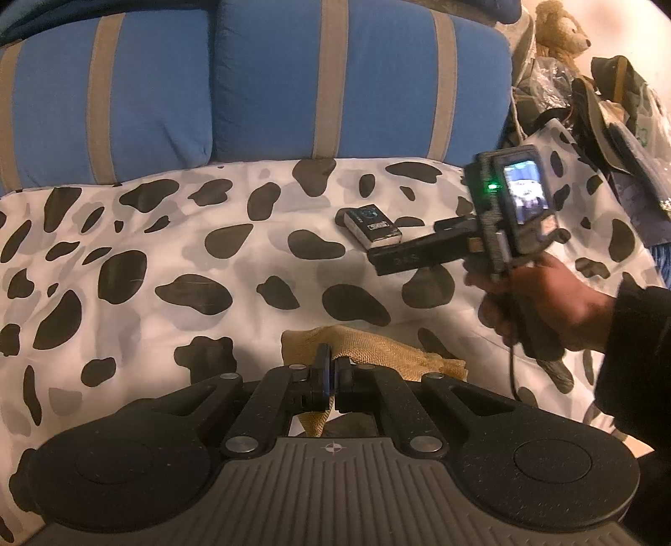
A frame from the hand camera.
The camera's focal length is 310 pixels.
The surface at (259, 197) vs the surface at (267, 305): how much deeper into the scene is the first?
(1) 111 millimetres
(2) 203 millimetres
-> (1) 111 millimetres
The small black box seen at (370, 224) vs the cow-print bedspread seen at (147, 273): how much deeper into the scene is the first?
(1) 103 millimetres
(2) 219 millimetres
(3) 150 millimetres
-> (1) 103 millimetres
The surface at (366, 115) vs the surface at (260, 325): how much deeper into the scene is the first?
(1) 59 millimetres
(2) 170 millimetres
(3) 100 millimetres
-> (2) 170 millimetres
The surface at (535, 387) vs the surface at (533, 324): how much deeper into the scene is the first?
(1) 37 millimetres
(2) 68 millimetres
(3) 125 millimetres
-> (2) 68 millimetres
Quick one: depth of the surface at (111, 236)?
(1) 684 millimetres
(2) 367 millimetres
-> (2) 367 millimetres
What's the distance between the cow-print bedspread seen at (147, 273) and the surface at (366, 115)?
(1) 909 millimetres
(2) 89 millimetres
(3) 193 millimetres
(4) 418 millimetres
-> (4) 418 millimetres
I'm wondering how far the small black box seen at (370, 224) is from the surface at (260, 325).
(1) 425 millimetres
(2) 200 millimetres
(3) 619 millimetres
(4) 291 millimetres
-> (2) 200 millimetres
